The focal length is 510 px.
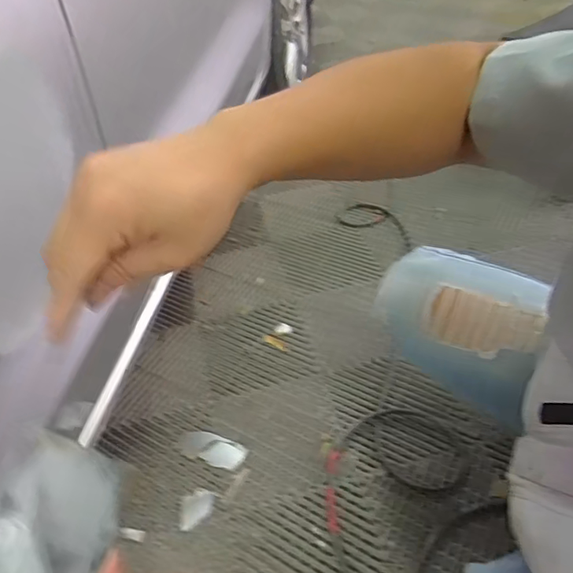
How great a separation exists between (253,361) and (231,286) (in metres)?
0.222

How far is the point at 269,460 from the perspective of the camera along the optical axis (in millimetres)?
820

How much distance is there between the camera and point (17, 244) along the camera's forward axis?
0.405 metres

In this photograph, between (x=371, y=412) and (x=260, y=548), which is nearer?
(x=260, y=548)

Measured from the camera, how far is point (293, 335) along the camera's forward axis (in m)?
1.002

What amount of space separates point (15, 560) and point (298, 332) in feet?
2.660

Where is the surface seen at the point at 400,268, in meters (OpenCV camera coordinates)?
(0.134, -0.022, 0.604)

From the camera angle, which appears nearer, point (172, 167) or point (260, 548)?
point (172, 167)

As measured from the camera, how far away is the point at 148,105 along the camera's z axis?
67.94 inches

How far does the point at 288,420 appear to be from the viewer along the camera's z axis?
86.9 cm

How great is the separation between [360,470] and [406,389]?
163 millimetres

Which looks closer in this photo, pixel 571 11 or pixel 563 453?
pixel 563 453

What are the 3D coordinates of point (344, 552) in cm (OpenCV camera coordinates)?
(8.0, 36.7, 71.1)

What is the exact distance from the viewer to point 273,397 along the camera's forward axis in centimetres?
90.2

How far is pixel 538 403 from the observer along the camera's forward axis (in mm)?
411

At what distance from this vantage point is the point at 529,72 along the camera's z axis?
0.294 metres

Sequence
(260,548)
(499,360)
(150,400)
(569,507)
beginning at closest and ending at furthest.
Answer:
(569,507)
(499,360)
(260,548)
(150,400)

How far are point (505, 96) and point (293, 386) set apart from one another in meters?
0.681

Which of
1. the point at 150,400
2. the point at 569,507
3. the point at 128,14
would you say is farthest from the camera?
the point at 128,14

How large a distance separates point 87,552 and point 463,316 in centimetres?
42.9

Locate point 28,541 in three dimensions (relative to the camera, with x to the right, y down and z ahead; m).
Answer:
(-0.107, 0.106, 0.213)

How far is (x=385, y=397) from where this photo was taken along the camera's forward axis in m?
0.865

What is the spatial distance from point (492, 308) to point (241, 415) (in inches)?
19.40
